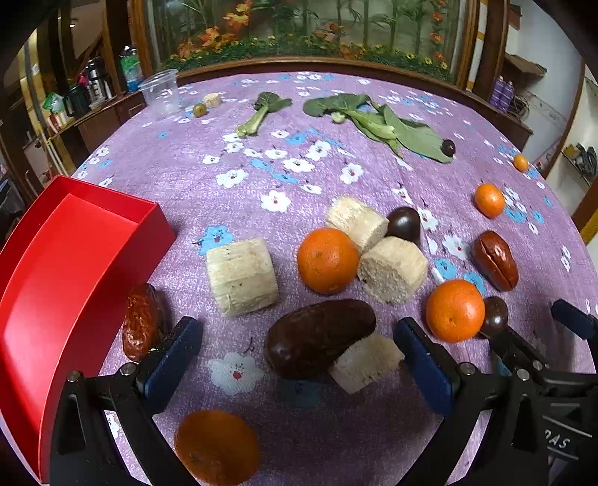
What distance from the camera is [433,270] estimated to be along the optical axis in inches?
4.85

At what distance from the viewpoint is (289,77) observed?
0.419 metres

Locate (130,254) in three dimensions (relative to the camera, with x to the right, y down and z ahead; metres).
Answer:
(-0.097, 0.001, 0.107)

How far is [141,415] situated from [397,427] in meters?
0.108

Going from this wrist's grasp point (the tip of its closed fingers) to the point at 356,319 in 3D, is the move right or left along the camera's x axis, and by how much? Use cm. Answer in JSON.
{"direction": "right", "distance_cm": 2.5}

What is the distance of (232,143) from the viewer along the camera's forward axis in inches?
8.83

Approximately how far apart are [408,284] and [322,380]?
0.201ft

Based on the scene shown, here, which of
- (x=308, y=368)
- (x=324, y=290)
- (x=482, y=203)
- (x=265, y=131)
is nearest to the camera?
(x=308, y=368)

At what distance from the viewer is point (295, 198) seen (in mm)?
167

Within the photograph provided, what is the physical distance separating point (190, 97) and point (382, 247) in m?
0.515

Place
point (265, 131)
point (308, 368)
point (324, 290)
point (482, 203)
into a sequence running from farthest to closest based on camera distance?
point (265, 131) → point (482, 203) → point (324, 290) → point (308, 368)

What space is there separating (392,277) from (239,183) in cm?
13.6

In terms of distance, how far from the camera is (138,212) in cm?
13.7

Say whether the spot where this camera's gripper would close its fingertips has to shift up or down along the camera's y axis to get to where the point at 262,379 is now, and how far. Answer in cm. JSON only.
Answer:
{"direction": "down", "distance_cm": 2.6}

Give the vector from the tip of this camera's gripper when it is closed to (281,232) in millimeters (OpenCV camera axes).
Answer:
(-11, -47, 19)

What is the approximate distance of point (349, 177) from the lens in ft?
0.588

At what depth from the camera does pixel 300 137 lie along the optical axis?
225 mm

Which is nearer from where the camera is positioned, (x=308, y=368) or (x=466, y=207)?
(x=308, y=368)

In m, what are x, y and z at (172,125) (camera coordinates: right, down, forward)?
(-0.199, -0.200, 0.283)

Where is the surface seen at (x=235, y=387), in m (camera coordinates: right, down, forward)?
(-0.030, 0.065, 0.094)

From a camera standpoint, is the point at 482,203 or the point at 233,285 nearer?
the point at 233,285

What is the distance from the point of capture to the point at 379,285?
0.378ft

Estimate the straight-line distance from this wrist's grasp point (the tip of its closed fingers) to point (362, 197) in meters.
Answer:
0.098

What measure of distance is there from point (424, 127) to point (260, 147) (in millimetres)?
240

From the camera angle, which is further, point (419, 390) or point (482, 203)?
point (482, 203)

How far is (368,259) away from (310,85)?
0.432 metres

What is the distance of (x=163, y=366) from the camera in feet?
0.223
